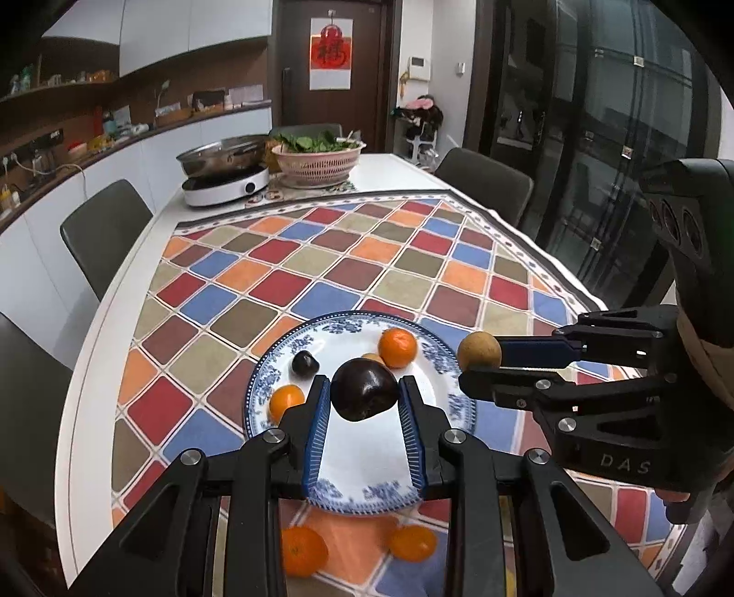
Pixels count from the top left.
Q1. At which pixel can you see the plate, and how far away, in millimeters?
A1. column 441, row 363, 280 mm

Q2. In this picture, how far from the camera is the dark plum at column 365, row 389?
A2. Its depth is about 112 mm.

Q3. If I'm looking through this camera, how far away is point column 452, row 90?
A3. 1478 mm or so.

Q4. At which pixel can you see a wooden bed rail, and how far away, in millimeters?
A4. This photo doesn't show any wooden bed rail.

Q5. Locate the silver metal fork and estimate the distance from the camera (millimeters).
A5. I'd need a view that shows the silver metal fork, and this one doesn't.

